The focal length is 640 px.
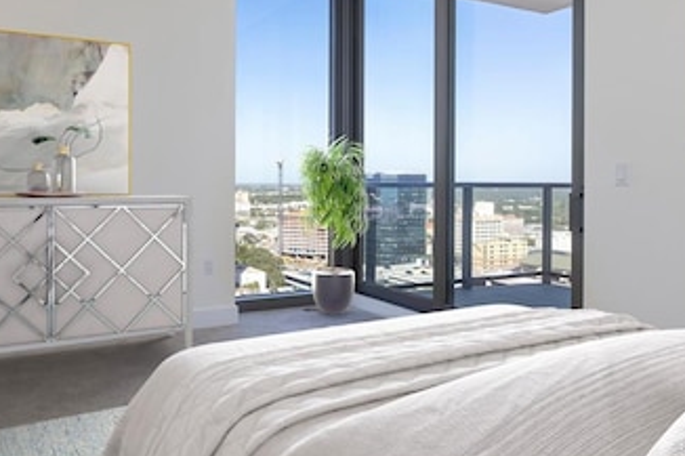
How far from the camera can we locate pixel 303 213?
4786 mm

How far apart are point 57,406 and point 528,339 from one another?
206 centimetres

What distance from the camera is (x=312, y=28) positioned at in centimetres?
482

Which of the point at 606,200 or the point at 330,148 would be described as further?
the point at 330,148

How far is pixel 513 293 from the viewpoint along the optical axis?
12.6 ft

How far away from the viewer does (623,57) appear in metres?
2.81

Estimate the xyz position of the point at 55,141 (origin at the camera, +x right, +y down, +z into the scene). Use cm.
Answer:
(-162, -49, 345)

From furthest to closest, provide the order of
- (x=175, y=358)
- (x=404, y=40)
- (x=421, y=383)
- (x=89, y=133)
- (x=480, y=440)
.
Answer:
(x=404, y=40) → (x=89, y=133) → (x=175, y=358) → (x=421, y=383) → (x=480, y=440)

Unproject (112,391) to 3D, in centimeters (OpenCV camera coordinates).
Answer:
(-104, 73, 283)

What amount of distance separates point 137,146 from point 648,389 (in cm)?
338

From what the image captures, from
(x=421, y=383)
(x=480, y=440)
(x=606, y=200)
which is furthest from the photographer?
(x=606, y=200)

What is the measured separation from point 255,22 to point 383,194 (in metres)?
1.58

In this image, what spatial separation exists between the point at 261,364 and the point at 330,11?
4.18 meters

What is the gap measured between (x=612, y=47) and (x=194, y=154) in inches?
95.7

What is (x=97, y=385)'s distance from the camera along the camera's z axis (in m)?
2.92

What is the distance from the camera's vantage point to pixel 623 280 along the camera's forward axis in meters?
2.88

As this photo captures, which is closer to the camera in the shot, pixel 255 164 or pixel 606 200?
pixel 606 200

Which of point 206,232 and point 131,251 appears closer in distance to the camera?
point 131,251

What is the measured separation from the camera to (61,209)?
2.92 meters

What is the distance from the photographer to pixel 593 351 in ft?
3.33

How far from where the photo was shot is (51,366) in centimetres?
319

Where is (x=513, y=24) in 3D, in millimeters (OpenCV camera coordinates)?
(959, -1161, 3611)

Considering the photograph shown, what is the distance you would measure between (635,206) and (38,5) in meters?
3.22
